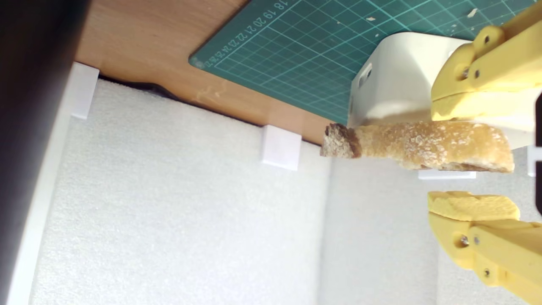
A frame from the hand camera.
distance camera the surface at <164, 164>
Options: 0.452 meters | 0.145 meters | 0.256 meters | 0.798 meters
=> 0.452 meters
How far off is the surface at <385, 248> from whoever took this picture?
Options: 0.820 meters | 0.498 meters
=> 0.498 meters
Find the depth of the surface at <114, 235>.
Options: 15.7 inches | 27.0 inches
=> 15.7 inches
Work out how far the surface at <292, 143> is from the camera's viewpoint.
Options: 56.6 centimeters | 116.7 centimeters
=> 56.6 centimeters
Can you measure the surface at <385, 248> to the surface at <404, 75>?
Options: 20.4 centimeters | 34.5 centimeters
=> 34.5 centimeters
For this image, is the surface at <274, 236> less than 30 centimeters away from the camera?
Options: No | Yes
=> No
